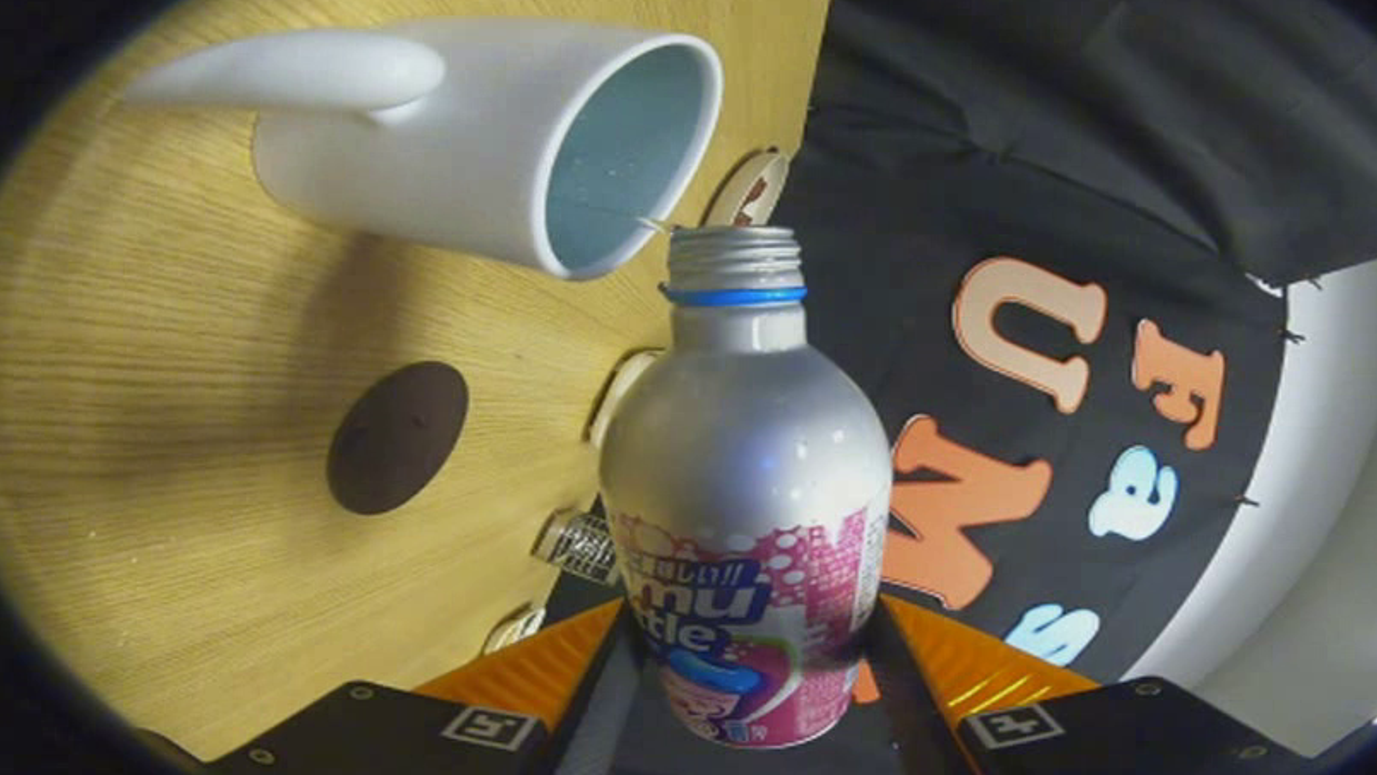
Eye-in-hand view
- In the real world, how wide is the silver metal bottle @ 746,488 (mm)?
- 63 mm.
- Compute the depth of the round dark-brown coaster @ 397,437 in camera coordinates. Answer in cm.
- 26.6 cm.
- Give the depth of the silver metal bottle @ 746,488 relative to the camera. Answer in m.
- 0.104 m.
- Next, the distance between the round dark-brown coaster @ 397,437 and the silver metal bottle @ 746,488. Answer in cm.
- 25.4 cm.
